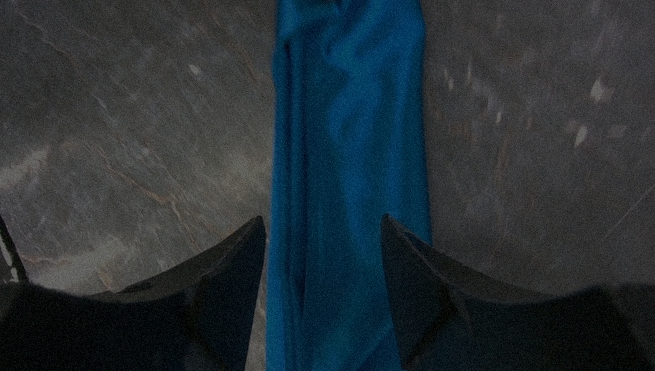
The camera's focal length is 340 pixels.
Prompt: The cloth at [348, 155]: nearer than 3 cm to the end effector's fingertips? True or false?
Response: False.

